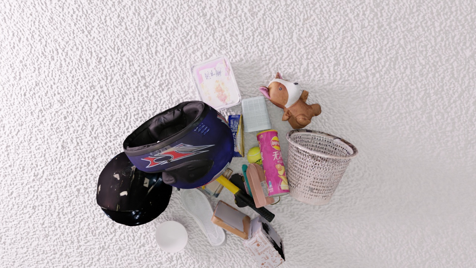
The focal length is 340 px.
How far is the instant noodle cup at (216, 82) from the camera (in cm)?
115.9
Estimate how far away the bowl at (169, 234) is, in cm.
122.8
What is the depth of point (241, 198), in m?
1.16
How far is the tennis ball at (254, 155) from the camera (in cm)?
117.1
